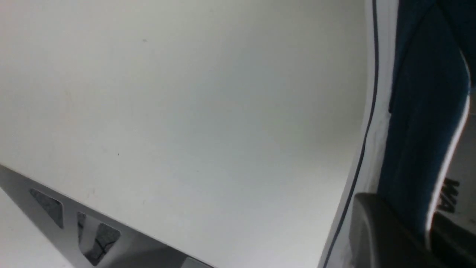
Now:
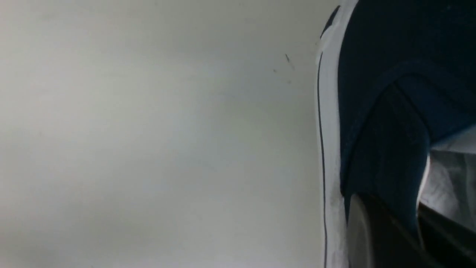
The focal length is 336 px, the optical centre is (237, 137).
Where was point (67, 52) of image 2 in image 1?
out of view
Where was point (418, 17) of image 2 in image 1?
out of view
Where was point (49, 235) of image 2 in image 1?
out of view
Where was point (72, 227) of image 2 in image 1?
out of view
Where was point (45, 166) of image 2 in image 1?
out of view
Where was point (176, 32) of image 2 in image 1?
out of view
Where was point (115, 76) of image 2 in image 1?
out of view
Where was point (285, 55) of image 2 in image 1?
out of view
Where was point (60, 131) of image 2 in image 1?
out of view
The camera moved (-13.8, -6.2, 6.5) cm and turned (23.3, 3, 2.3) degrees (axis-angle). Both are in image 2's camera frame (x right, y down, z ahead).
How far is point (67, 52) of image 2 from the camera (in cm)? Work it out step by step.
Match in image 1: out of view, so can't triangulate
Depth by eye ≈ 30.4 cm
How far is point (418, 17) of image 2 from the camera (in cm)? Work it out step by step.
Match in image 1: out of view, so can't triangulate
Depth by eye ≈ 22.7 cm
